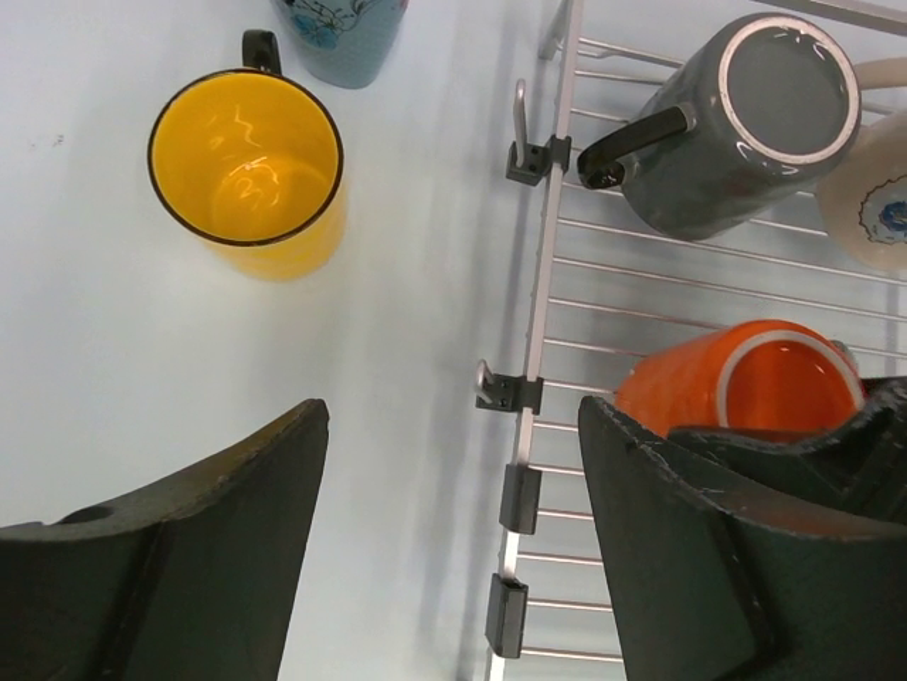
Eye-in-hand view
1. Check which of the dark grey cup seen at (757,117) and the blue cup seen at (347,36) is farther from the camera.
The blue cup
2. Hey, how wide's the dark grey cup seen at (757,117)? (in cm)
7.9 centimetres
3. Find the distance between the yellow mug and the camera. (in cm)
30.9 centimetres
